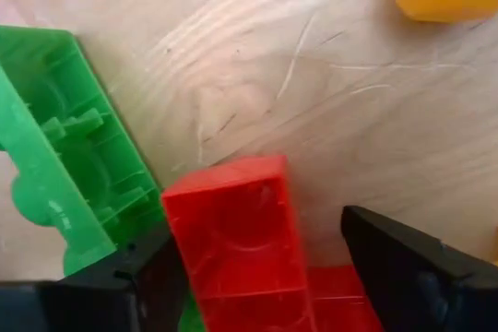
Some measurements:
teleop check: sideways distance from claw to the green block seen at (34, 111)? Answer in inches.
left: 2.9 in

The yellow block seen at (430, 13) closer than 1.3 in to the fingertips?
no

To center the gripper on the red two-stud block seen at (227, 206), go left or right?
left

